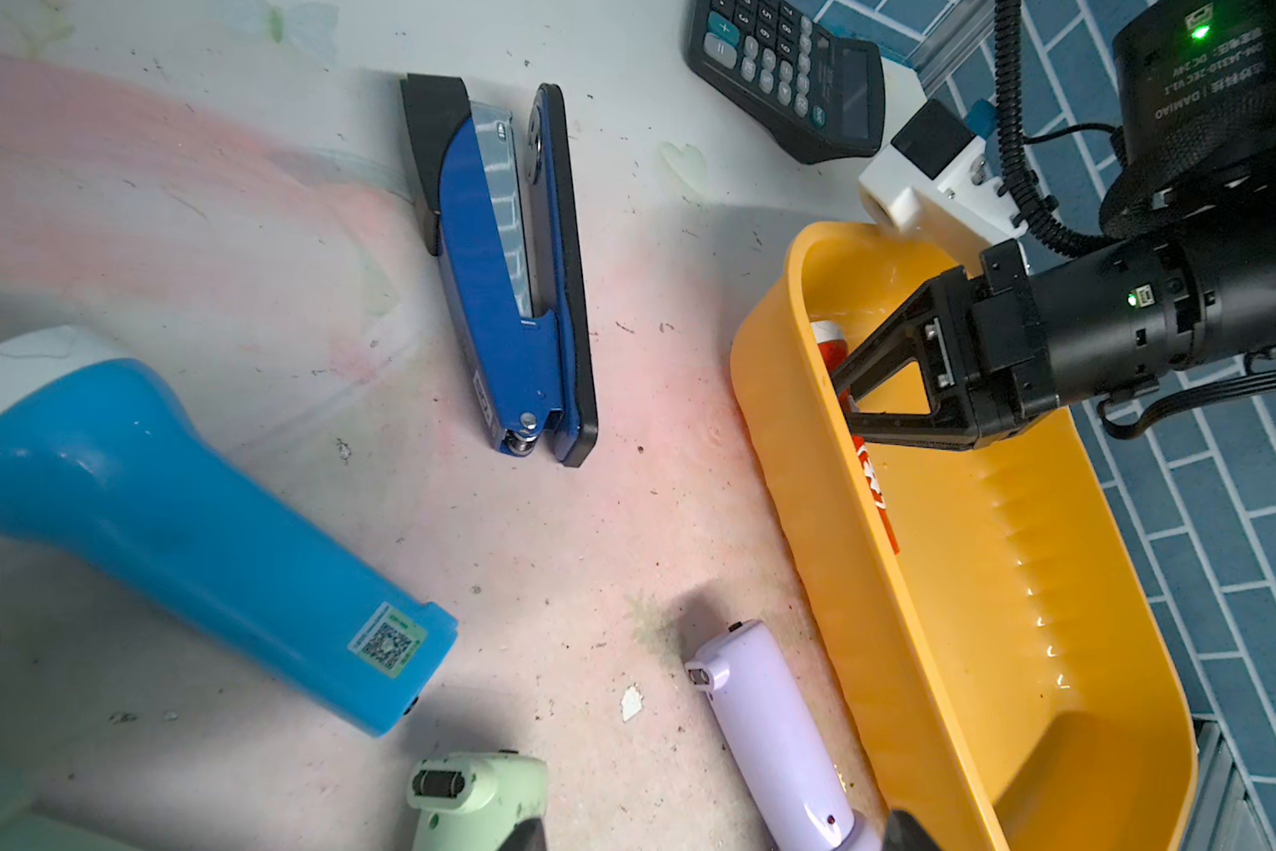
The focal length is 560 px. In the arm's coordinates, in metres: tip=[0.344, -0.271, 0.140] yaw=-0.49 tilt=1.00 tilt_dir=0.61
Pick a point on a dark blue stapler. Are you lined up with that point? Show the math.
Dark blue stapler: at (513, 277)
Spot straight below the gripper: (531, 788)
Gap right in the picture ≈ -0.027 m
Gap up in the picture ≈ 0.165 m
Picture right, in the arm's axes = (cos(yaw), sin(yaw)) = (cos(-0.49), sin(-0.49)) = (0.882, -0.471)
Picture up, in the arm's axes = (-sin(yaw), cos(yaw)) = (0.471, 0.882)
Move = gap right × picture right + gap up × picture up = -0.027 × (0.882, -0.471) + 0.165 × (0.471, 0.882) = (0.054, 0.158) m
Target = tip + move = (0.344, -0.271) + (0.054, 0.158) = (0.398, -0.113) m
Distance to move = √(0.054² + 0.158²) = 0.167 m
Lined up (within 0.02 m)? 0.167 ≥ 0.02, so no
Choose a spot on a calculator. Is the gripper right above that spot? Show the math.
Calculator: at (802, 76)
Spot straight below the gripper: (531, 788)
Gap right in the picture ≈ 0.134 m
Gap up in the picture ≈ 0.403 m
Picture right, in the arm's axes = (cos(yaw), sin(yaw)) = (cos(-0.49), sin(-0.49)) = (0.882, -0.471)
Picture up, in the arm's axes = (-sin(yaw), cos(yaw)) = (0.471, 0.882)
Move = gap right × picture right + gap up × picture up = 0.134 × (0.882, -0.471) + 0.403 × (0.471, 0.882) = (0.308, 0.292) m
Target = tip + move = (0.344, -0.271) + (0.308, 0.292) = (0.652, 0.021) m
Distance to move = √(0.308² + 0.292²) = 0.424 m
Lined up (within 0.02 m)? 0.424 ≥ 0.02, so no
